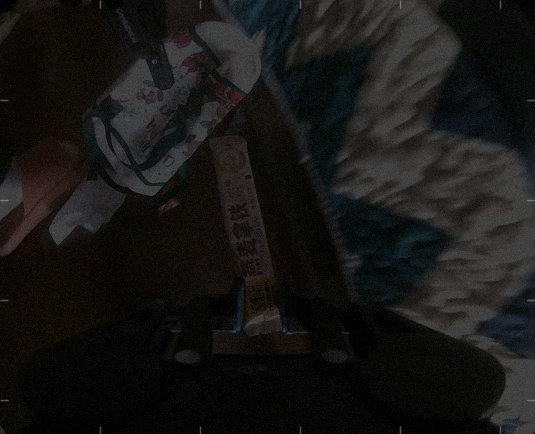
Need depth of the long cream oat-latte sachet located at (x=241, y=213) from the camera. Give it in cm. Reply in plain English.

Relative to the camera, the long cream oat-latte sachet located at (x=241, y=213) sits at a depth of 13.5cm.

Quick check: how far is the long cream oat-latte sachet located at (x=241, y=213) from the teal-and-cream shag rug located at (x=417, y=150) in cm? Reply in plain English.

A string stretched from the long cream oat-latte sachet located at (x=241, y=213) to the teal-and-cream shag rug located at (x=417, y=150) would measure 15.4cm.

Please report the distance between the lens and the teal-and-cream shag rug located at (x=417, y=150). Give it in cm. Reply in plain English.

From the lens, the teal-and-cream shag rug located at (x=417, y=150) is about 17.0cm away.

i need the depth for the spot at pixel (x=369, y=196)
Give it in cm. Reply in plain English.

Seen from the camera, the spot at pixel (x=369, y=196) lies at a depth of 22.9cm.

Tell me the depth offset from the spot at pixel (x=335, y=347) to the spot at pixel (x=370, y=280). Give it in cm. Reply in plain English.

The extra depth of the spot at pixel (x=370, y=280) over the spot at pixel (x=335, y=347) is 19.9cm.

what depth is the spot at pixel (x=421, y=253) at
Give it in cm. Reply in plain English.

The image puts the spot at pixel (x=421, y=253) at a depth of 19.0cm.

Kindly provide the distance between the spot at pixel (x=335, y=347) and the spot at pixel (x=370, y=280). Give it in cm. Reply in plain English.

The estimated distance from the spot at pixel (x=370, y=280) to the spot at pixel (x=335, y=347) is 22.5cm.

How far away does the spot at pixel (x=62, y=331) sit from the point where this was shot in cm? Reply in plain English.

From where the picture was taken, the spot at pixel (x=62, y=331) is about 29.2cm away.

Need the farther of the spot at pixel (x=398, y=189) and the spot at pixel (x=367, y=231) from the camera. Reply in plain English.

Depth comparison of the spot at pixel (x=398, y=189) and the spot at pixel (x=367, y=231): the farther is the spot at pixel (x=367, y=231).

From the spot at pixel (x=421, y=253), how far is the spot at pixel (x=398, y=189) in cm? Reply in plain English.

The segment joining the spot at pixel (x=421, y=253) and the spot at pixel (x=398, y=189) has a length of 6.2cm.

